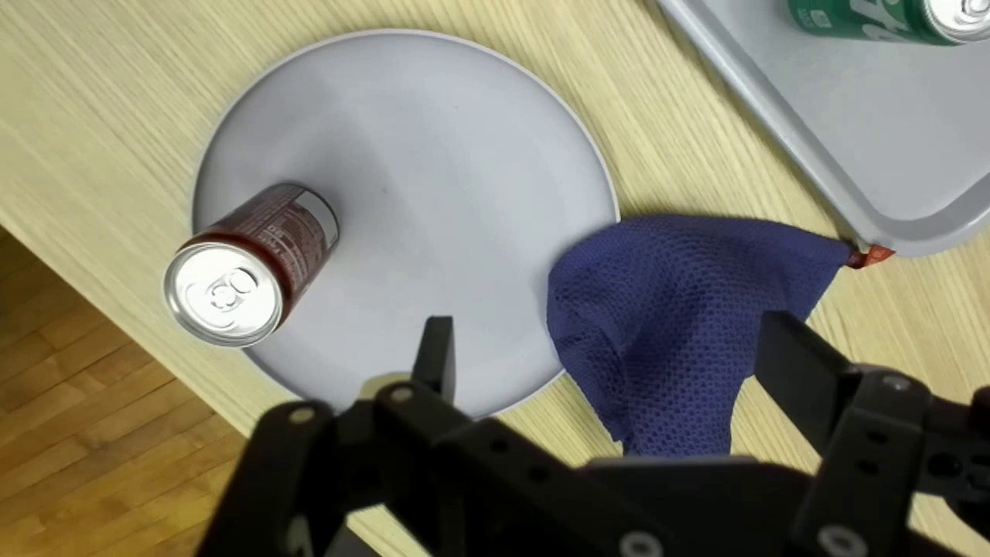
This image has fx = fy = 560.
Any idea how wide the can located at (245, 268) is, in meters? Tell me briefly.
The can located at (245, 268) is roughly 0.056m across.

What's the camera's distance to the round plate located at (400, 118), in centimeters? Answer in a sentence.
Measured from the camera, the round plate located at (400, 118) is 33.3cm away.

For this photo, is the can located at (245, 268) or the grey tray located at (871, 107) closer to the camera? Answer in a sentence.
Looking at the can located at (245, 268) and the grey tray located at (871, 107), what sits nearer the lens is the can.

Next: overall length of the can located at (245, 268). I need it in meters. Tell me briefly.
At its longest, the can located at (245, 268) measures roughly 0.106m.

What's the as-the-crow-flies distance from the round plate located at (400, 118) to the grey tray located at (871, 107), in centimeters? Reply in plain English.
Straight-line distance, the round plate located at (400, 118) to the grey tray located at (871, 107): 28.5cm.

